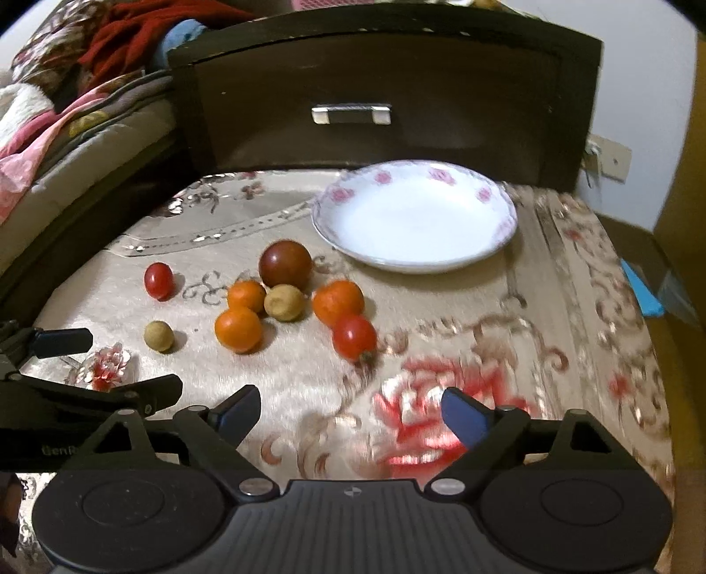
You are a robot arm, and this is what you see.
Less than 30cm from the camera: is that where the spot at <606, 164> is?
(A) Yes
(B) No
B
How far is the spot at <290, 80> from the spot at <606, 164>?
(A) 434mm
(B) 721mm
B
